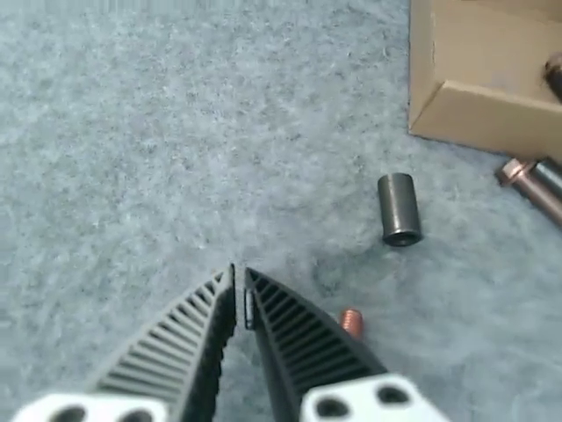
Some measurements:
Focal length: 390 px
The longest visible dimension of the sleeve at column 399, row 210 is 3 centimeters.
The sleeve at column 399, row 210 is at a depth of 17 centimeters.
